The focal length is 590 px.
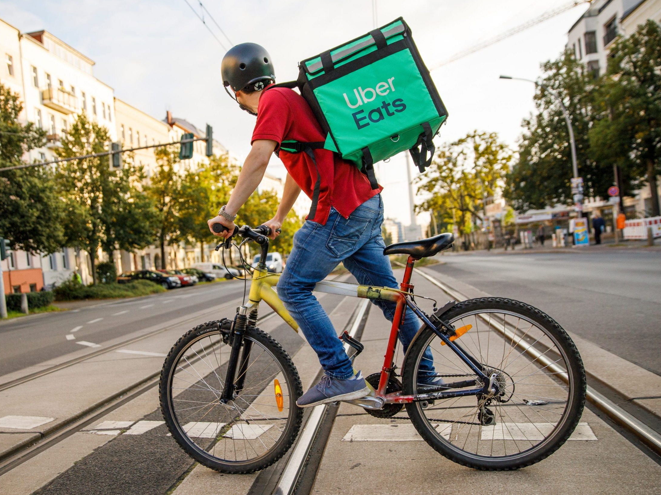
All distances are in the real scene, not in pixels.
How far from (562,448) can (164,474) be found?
6.31 feet

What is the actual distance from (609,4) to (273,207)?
34902 mm

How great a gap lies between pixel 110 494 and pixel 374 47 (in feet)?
7.65

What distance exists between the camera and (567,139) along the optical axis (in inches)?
1660

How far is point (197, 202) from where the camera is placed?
141 ft

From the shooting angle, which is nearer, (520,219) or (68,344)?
(68,344)

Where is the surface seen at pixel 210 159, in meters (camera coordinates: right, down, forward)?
(-11.30, -8.29, 55.78)

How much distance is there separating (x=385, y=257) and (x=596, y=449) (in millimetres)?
1330

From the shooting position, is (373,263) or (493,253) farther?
(493,253)

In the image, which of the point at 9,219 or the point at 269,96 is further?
the point at 9,219

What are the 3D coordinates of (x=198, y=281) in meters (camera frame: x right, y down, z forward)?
(-10.47, 2.71, 46.52)

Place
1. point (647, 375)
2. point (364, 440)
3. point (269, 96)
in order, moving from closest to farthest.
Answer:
point (269, 96), point (364, 440), point (647, 375)

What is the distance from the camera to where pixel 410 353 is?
2.70 meters

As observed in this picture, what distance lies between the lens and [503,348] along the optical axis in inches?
110

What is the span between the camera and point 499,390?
8.76 ft

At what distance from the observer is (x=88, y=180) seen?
3286 centimetres

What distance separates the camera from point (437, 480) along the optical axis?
2.54m

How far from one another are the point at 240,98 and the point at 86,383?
3.52 m

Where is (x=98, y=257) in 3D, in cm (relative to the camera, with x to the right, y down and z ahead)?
(-1419, 62, 3581)

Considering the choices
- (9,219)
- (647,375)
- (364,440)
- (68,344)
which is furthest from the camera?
(9,219)

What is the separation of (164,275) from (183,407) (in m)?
36.6

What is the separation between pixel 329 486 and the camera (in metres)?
2.56

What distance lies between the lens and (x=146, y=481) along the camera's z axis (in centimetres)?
275
